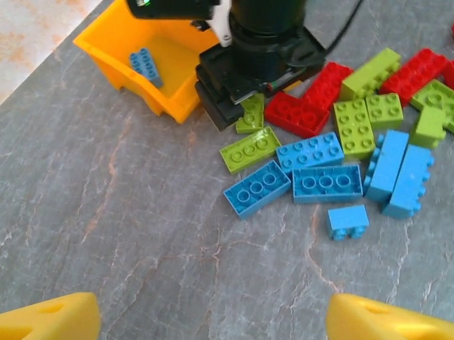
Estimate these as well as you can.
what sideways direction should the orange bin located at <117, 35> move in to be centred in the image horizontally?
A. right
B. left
A

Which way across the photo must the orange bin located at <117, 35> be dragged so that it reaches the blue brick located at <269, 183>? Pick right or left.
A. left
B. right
B

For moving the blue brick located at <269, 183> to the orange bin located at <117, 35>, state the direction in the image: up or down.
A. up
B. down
A

